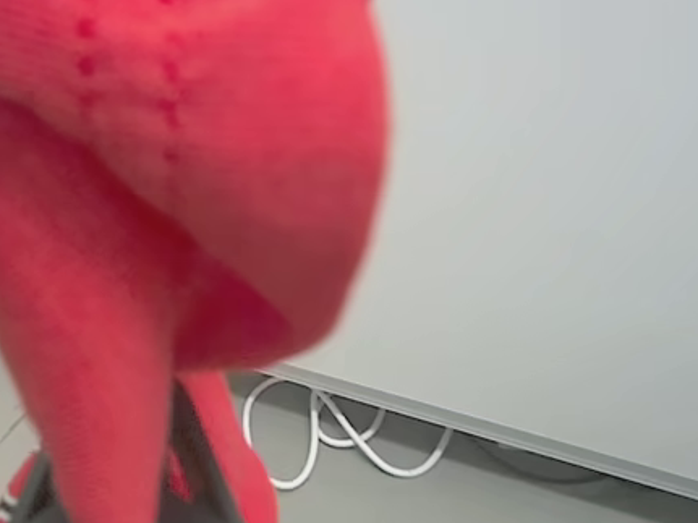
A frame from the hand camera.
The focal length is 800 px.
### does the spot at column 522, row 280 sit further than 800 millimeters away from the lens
no

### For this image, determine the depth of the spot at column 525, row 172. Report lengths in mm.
626 millimeters

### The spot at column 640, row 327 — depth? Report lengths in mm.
670 millimeters

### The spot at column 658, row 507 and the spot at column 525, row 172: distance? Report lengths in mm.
384 millimeters

